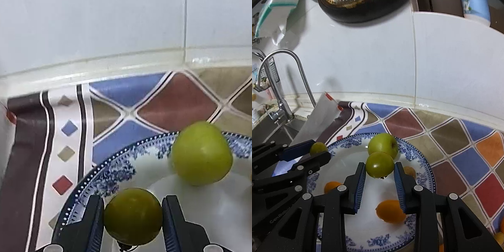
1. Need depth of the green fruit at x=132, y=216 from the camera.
~104 mm.
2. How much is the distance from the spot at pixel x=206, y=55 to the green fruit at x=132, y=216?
~231 mm.
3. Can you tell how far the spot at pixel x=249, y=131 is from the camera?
~248 mm.
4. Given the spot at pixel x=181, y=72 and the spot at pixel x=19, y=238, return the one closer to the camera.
The spot at pixel x=19, y=238.
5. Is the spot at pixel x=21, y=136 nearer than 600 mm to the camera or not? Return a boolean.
True
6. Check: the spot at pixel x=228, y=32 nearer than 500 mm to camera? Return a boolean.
True
